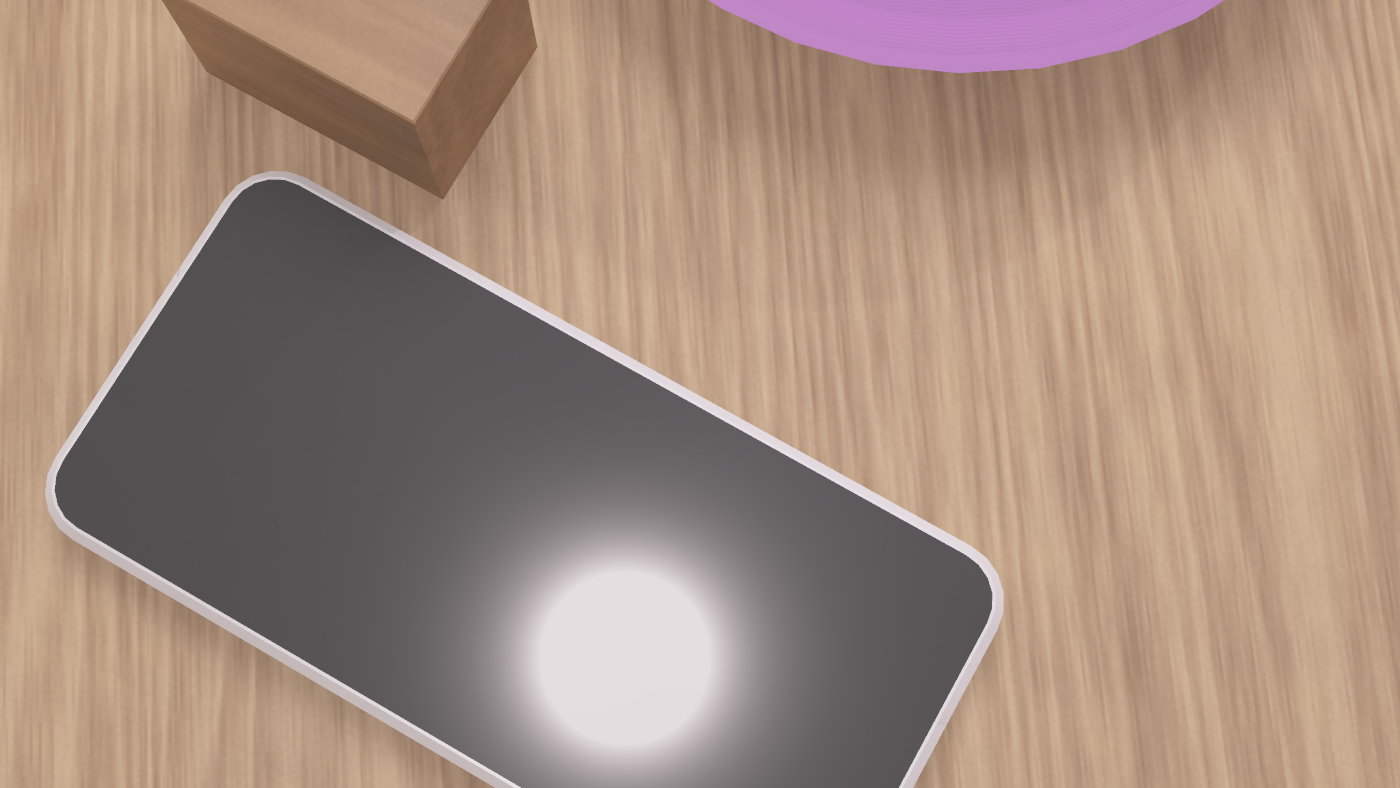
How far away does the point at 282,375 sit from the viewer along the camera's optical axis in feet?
1.053

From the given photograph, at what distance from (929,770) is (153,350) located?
0.463ft

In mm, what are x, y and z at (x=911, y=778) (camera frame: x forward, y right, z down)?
(307, 33, 59)

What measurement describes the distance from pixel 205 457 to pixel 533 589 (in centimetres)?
5.7

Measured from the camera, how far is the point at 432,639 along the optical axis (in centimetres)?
31.1

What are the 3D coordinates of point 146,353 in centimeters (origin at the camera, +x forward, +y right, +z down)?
(32.2, -8.9, -0.7)

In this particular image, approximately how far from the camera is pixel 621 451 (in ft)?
1.043

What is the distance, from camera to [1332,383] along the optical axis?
32.9cm

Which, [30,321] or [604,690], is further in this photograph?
[30,321]

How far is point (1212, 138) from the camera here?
339 millimetres

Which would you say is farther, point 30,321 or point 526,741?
point 30,321

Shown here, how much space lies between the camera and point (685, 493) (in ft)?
1.038

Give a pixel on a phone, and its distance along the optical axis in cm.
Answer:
(509, 524), 31.5 cm

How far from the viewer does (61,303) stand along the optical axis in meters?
0.332

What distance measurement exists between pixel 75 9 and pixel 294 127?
44 millimetres

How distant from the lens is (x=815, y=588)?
31.3 cm

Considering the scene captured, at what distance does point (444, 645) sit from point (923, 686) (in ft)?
0.245
